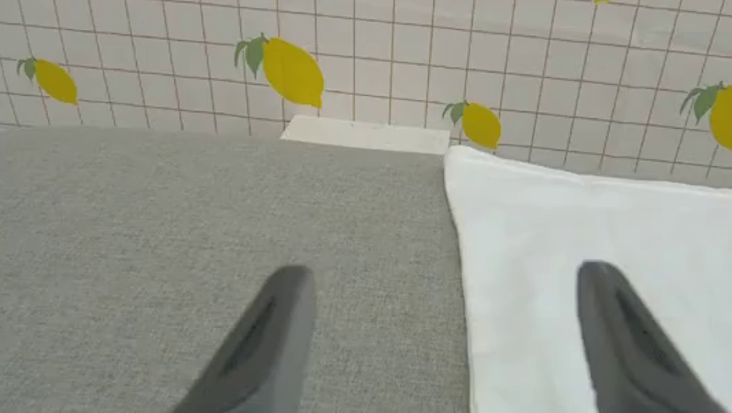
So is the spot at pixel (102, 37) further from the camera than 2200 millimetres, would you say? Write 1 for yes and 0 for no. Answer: 0
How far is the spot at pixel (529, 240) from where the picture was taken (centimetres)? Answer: 31.9 centimetres
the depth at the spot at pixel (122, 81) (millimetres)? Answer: 983 millimetres
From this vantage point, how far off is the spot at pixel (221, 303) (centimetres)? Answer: 28.4 centimetres
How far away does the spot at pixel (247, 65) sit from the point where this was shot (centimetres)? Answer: 93.9 centimetres
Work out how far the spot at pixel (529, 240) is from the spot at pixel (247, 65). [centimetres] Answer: 69.5 centimetres
